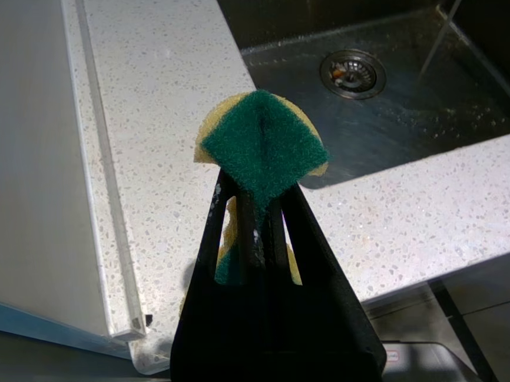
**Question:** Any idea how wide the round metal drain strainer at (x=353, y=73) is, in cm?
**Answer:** Close to 11.9cm.

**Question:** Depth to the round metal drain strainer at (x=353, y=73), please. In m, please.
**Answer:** About 0.699m.

